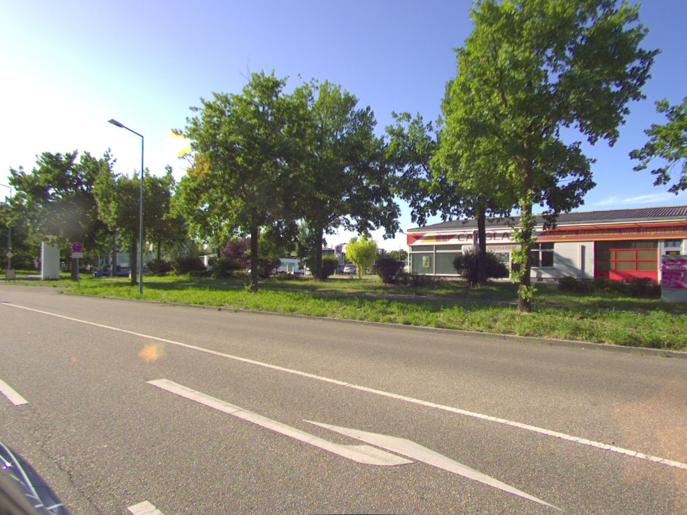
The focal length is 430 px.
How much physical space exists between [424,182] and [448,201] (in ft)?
6.13

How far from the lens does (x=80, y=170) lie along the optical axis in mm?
36677

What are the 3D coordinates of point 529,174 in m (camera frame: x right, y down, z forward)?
(5.12, -2.23, 11.58)

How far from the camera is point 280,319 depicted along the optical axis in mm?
13913

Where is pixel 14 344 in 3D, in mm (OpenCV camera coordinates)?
(-6381, 1643, 8587)

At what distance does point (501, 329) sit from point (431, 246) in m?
25.9

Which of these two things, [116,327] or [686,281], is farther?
[686,281]

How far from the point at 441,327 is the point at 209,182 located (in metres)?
10.5

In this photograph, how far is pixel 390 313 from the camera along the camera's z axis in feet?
43.3

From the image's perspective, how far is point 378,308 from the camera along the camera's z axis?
1351 cm

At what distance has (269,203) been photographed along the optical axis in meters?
16.7

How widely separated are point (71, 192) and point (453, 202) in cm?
3185

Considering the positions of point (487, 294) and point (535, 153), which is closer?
point (535, 153)

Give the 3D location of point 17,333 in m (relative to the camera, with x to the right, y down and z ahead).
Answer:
(-7.44, 1.70, 10.09)

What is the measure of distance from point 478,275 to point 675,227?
43.7ft

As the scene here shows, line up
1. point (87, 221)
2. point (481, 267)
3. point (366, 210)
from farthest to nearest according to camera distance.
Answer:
1. point (87, 221)
2. point (366, 210)
3. point (481, 267)

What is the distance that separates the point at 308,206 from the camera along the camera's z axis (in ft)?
60.2

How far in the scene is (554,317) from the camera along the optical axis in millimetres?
9933

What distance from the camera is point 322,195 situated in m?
20.3

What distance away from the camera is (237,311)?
15933 mm

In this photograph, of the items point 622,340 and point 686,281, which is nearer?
point 622,340

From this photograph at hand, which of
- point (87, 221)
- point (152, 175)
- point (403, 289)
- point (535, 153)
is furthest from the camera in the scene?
point (87, 221)

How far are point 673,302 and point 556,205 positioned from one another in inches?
223
